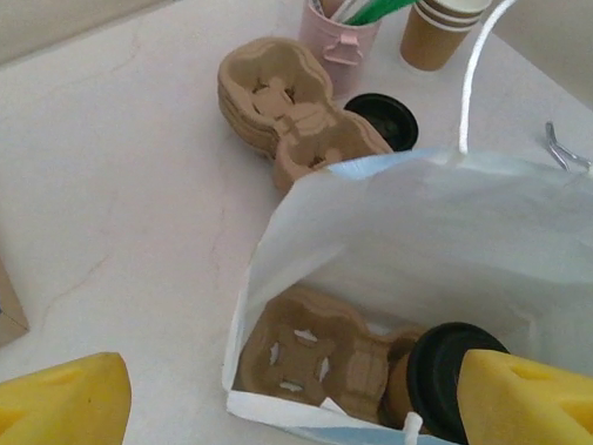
Q: Which is further off, the spot at pixel <585, 147> or the spot at pixel <146, 389>? Answer in a sentence.
A: As for the spot at pixel <585, 147> and the spot at pixel <146, 389>, the farther away is the spot at pixel <585, 147>.
Q: When you look at this photo, can you tell me which of the two, the spot at pixel <194, 276> or the spot at pixel <578, 20>, is positioned farther away from the camera that took it? Answer in a sentence.
A: Between the spot at pixel <194, 276> and the spot at pixel <578, 20>, the greater distance from the camera belongs to the spot at pixel <578, 20>.
Q: distance from camera to the spot at pixel <426, 73> (centimetres)? Answer in a sentence.
A: Looking through the camera, the spot at pixel <426, 73> is about 62.6 centimeters away.
Q: What's the range from the camera to the spot at pixel <559, 12> (centimetres)? Answer in a sentence.
A: The distance from the camera to the spot at pixel <559, 12> is 67.0 centimeters.
Q: distance camera the spot at pixel <431, 230>
Report lengths in centimetres. Answer in a sentence.
A: The camera sees the spot at pixel <431, 230> at a depth of 30.0 centimeters.
Q: Taking depth into account, what's the distance between the spot at pixel <146, 389> and the spot at pixel <194, 276> (centimetres)? Answer in a sentence.
A: The direct distance between the spot at pixel <146, 389> and the spot at pixel <194, 276> works out to 10.9 centimeters.
